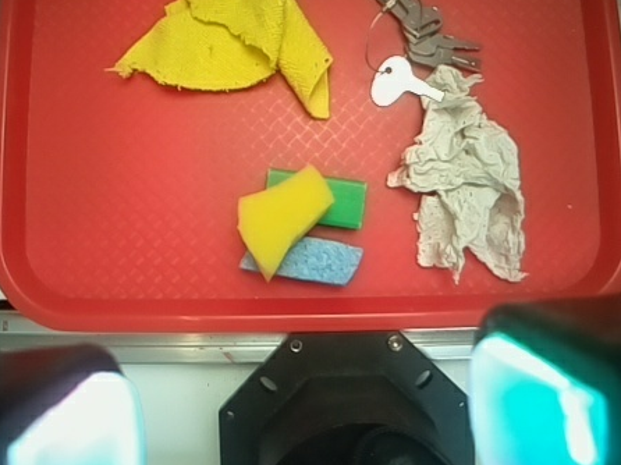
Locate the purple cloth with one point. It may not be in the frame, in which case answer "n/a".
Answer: n/a
